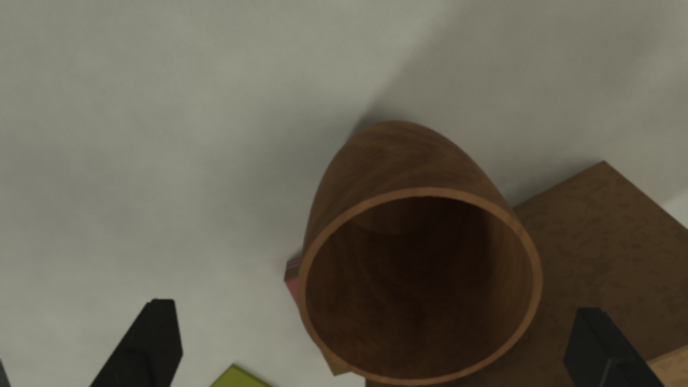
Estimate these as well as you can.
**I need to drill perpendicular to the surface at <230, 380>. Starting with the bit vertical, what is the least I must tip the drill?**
0°

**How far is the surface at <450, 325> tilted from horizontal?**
89°

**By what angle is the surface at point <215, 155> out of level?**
0°

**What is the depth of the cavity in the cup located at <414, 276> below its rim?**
8.3 centimetres

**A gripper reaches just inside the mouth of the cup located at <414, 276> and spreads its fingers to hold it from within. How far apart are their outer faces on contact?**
7.0 centimetres

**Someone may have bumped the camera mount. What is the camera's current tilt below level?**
64°

